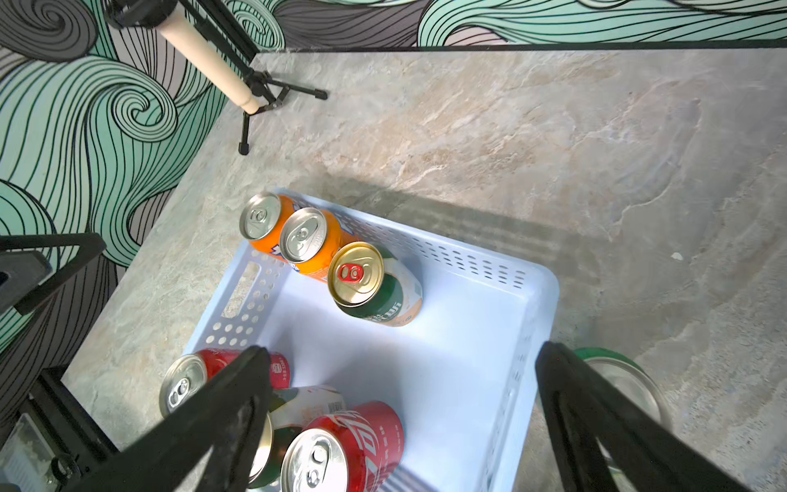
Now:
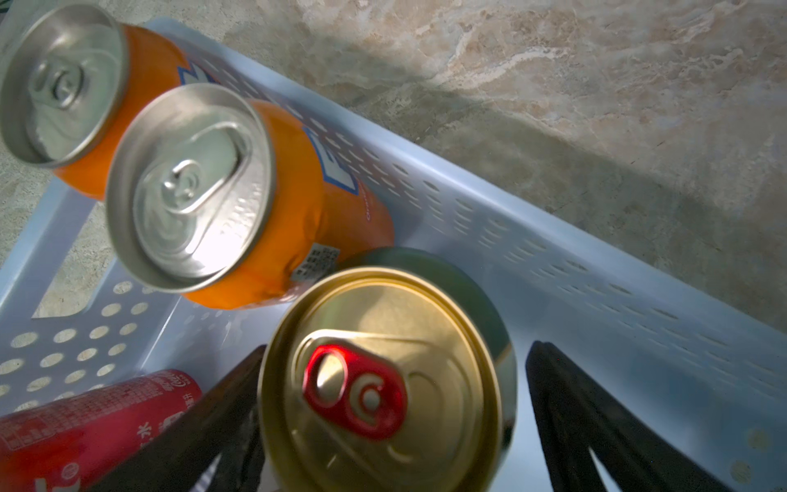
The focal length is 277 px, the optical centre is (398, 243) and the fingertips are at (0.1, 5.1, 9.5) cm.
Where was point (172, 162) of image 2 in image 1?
[298, 229]
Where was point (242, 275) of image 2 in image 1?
[317, 257]
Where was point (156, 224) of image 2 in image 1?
[294, 246]
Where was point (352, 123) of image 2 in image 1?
[350, 212]
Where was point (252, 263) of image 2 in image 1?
[320, 253]
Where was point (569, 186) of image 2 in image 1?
[454, 222]
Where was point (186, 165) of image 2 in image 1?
[302, 229]
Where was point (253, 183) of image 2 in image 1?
[321, 231]
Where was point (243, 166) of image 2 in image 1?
[318, 227]
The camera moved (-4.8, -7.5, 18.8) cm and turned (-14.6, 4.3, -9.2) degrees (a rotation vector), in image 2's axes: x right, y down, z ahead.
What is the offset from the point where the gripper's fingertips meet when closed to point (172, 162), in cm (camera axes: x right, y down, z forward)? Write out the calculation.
Same point in image 1: (298, 229)
Lens distortion: small
Without the rotation = (298, 229) rotated by (14.6, -4.3, 9.2) degrees = (277, 135)
Shift in x = 277 − 172 = 105 px
Pixels from centre = 277 − 398 = -121 px
Depth = (focal length × move right − pixels from centre × move ahead) ÷ shift = (277 × (-4.8) − (-121) × 18.8) ÷ 105 = (-1329.6 − (-2274.8)) ÷ 105 = 945.2 ÷ 105 = 9.0 cm
Right of the camera ≈ -7.4 cm
Down from the camera ≈ -2.4 cm
Offset = (right, down, depth) − fingertips = (-7.4, -2.4, 9.0) − (0.1, 5.1, 9.5) = (-7.5, -7.5, -0.5) cm
Between the fingers? no
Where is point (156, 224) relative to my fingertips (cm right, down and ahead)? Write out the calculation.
Same point in image 1: (294, 246)
Lens distortion: small
Without the rotation = (294, 246) rotated by (14.6, -4.3, 9.2) degrees = (272, 153)
Shift in x = 272 − 156 = 116 px
Pixels from centre = 272 − 398 = -126 px
Depth = (focal length × move right − pixels from centre × move ahead) ÷ shift = (277 × (-4.8) − (-126) × 18.8) ÷ 116 = (-1329.6 − (-2368.8)) ÷ 116 = 1039.2 ÷ 116 = 9.0 cm
Right of the camera = (x − centre x) × depth ÷ focal length = (156 − 398) × 9.0 ÷ 277 = -7.9 cm
Down from the camera = (y − centre y) × depth ÷ focal length = (224 − 243) × 9.0 ÷ 277 = -0.6 cm
Offset = (right, down, depth) − fingertips = (-7.9, -0.6, 9.0) − (0.1, 5.1, 9.5) = (-8.0, -5.7, -0.5) cm
Between the fingers? no
